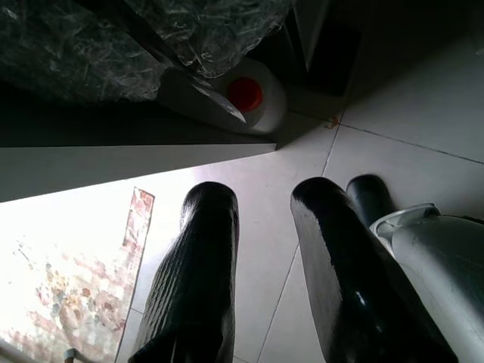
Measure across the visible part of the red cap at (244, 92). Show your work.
Real size ≈ 4.6 cm
Edges: (233, 81), (258, 106)
Size in the image = sqrt((258 - 233)^2 + (106 - 81)^2) = 35 px
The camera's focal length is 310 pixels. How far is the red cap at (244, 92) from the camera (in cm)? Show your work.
Depth = focal length * real size / size in the image = 310 * 4.6 / 35 = 40.7 cm
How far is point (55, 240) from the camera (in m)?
0.833
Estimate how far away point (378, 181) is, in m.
0.596
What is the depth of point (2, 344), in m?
0.950
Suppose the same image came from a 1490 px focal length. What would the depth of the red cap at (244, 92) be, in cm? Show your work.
Depth = focal length * real size / size in the image = 1490 * 4.6 / 35 = 195.8 cm
